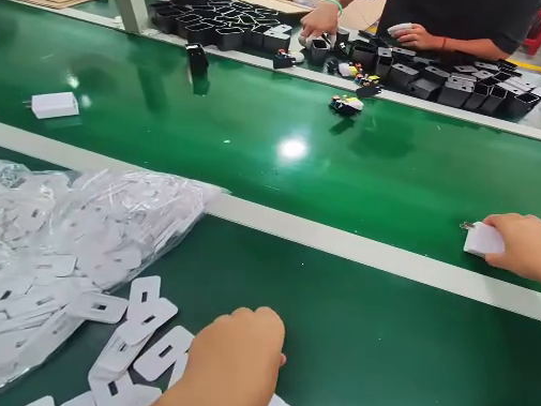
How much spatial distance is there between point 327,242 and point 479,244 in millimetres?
189

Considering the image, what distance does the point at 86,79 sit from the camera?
1.048 metres

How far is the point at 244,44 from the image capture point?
2.549ft

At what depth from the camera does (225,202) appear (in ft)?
1.566

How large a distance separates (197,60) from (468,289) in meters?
0.683

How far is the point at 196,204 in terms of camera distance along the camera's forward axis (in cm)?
45.7

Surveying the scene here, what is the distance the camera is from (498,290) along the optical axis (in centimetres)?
42.5

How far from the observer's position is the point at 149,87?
3.316 feet

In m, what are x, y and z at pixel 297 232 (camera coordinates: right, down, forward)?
(0.035, 0.045, 0.464)

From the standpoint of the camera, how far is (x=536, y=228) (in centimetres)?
35.8

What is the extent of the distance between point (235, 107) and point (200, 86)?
0.183 meters

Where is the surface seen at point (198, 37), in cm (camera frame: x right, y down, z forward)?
(-16.4, -48.4, 73.7)

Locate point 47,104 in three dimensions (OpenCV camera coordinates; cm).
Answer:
(-34.2, -20.5, 58.0)

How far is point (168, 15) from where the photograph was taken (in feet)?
2.539

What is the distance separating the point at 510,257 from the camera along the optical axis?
1.224 feet
